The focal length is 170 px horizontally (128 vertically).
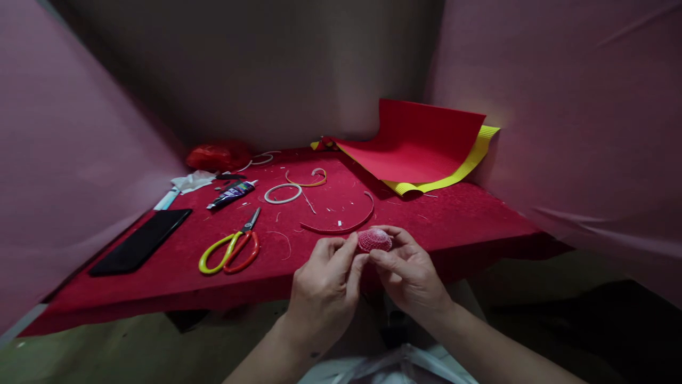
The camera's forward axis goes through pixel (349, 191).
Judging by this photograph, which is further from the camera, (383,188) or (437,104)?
(437,104)

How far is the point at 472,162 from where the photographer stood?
14.73 inches

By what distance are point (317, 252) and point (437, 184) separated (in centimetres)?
33.9

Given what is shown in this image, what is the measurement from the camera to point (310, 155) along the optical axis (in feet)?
1.918

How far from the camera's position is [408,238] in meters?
0.219

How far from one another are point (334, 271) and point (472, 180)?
40.1cm

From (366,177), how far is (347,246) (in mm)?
291

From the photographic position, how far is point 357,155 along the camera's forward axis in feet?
1.789

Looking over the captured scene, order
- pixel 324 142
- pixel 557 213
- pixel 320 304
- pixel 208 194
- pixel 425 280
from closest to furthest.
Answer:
pixel 320 304
pixel 425 280
pixel 557 213
pixel 208 194
pixel 324 142

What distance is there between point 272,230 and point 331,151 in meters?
0.408

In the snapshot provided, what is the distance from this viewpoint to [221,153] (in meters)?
0.495

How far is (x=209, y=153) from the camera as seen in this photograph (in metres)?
0.468

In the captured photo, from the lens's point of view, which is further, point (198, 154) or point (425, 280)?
point (198, 154)

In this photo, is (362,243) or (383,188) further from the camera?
(383,188)

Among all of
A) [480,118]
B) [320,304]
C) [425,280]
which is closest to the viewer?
[320,304]

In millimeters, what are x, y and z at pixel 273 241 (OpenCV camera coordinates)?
(-135, 118, 300)

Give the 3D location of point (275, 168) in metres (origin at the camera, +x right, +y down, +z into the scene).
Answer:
(-0.231, -0.097, 0.527)

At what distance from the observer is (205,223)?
352mm

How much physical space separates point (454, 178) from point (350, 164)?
0.280 m

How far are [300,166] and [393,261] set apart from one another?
44.8 centimetres

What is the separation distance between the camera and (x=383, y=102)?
541mm

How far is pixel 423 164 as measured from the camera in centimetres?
46.0

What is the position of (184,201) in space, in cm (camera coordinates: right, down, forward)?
(-41.0, 3.4, 42.0)
